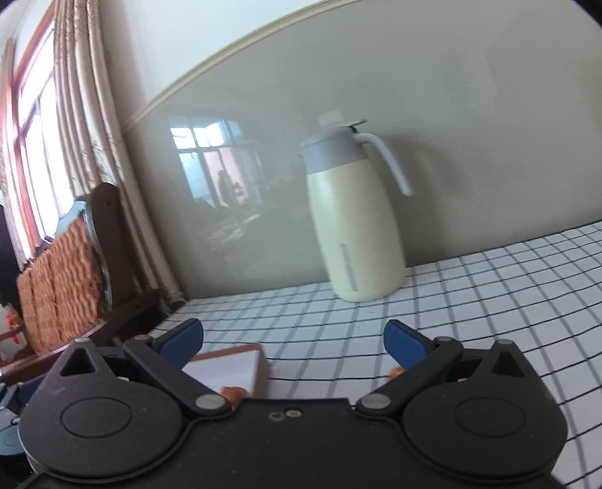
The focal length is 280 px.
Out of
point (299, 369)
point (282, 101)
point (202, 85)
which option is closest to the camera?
point (299, 369)

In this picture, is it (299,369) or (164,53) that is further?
(164,53)

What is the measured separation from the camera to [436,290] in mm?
387

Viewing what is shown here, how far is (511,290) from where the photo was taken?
299 millimetres

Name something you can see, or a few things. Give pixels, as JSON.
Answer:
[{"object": "orange fruit", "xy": [233, 393]}]

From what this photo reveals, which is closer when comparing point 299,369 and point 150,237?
point 299,369

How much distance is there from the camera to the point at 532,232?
40.2 cm

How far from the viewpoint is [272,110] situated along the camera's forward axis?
51.7 cm

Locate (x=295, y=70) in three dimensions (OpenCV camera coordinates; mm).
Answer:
(3, -366, 470)

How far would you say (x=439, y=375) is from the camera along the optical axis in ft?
0.223

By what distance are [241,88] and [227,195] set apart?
0.245 m

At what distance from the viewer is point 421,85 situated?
401mm

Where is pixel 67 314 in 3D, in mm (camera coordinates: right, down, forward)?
(-791, 204, 724)

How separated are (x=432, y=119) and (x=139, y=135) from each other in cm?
73.1

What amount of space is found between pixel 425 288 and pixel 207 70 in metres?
0.642

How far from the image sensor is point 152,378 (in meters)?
0.064

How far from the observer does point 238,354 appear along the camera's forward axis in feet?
1.100

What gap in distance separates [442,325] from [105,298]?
75.1 cm
